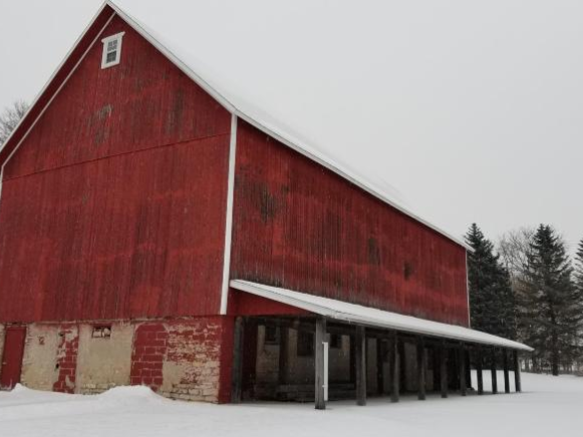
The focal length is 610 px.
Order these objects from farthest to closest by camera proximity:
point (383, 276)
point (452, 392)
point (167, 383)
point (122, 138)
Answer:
point (452, 392), point (383, 276), point (122, 138), point (167, 383)

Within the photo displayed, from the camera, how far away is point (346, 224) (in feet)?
63.4

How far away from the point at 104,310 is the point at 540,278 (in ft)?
123

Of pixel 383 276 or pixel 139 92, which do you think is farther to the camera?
pixel 383 276

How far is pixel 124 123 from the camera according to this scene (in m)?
17.8

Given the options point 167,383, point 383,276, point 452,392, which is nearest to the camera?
point 167,383

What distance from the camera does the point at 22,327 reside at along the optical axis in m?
18.4

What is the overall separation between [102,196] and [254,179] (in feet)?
15.9

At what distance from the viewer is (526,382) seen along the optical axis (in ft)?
114

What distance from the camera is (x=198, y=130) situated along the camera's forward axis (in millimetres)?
16123

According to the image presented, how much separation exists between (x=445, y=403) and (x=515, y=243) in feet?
148

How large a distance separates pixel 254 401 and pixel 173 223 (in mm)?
4979

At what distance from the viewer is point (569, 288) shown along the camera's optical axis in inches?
1740

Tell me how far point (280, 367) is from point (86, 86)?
10.6m

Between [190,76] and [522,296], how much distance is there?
126 feet

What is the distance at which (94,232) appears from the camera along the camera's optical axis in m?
17.4

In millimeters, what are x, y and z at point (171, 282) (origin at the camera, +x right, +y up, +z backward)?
(-3027, -1604, -15357)

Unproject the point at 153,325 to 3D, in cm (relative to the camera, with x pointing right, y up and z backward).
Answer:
(-349, -269, -1539)

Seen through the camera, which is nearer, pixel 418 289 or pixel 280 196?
pixel 280 196

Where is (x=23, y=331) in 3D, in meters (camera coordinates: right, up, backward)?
(-7.99, -3.37, -18.33)

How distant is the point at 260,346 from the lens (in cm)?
1586

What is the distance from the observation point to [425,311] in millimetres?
24558

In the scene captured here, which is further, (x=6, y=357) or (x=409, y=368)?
(x=409, y=368)
